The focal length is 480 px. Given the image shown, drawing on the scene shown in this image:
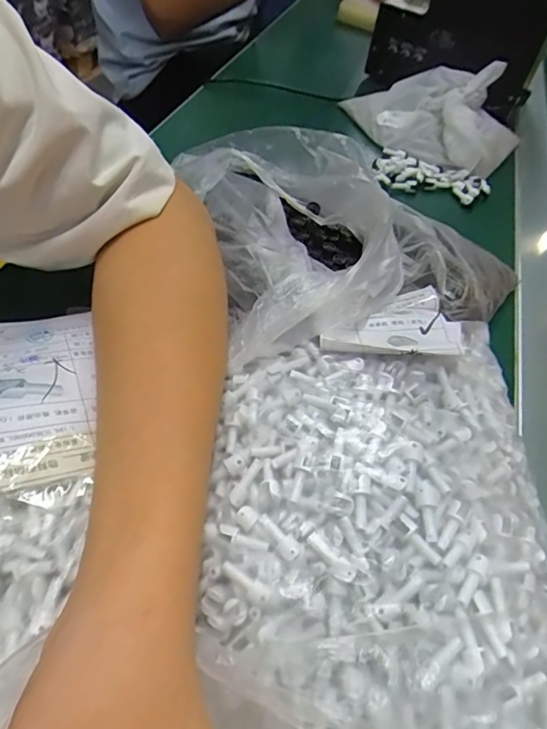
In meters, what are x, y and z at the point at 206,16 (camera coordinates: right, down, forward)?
(-0.108, -0.561, 0.767)

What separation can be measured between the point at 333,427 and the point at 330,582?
0.225ft

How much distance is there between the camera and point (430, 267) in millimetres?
299

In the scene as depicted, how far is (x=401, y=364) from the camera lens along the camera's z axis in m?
0.255

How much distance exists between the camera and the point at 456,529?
20.8 centimetres

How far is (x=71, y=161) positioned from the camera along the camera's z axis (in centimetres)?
22.4

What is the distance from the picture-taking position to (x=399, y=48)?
59.3 cm

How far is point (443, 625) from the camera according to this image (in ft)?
0.611

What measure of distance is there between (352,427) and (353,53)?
23.62 inches

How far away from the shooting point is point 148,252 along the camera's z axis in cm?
24.5

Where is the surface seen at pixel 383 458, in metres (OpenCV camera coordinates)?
(0.050, 0.043, 0.218)

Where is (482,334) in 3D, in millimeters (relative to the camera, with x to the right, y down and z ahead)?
(130, -19, 296)

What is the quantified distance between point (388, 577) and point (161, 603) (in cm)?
9.7

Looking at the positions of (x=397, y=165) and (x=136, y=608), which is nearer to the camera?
(x=136, y=608)

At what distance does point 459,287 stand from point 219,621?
0.233 metres

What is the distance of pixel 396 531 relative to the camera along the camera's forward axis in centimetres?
20.5

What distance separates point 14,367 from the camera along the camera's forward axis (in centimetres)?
24.4

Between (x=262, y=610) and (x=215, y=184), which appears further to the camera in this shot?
(x=215, y=184)

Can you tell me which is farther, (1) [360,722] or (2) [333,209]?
(2) [333,209]

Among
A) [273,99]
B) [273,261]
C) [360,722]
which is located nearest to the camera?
[360,722]

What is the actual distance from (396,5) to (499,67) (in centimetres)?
19.0

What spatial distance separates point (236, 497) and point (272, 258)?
0.503 feet

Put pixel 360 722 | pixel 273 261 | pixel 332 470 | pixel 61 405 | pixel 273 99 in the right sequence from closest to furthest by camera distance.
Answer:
1. pixel 360 722
2. pixel 332 470
3. pixel 61 405
4. pixel 273 261
5. pixel 273 99
